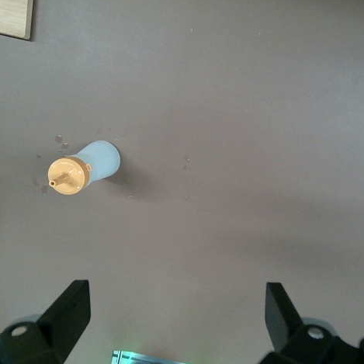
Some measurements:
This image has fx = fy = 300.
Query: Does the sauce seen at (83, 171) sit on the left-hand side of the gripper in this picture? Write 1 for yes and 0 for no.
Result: 1
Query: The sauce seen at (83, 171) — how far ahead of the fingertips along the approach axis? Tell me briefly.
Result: Around 26.4 centimetres forward.
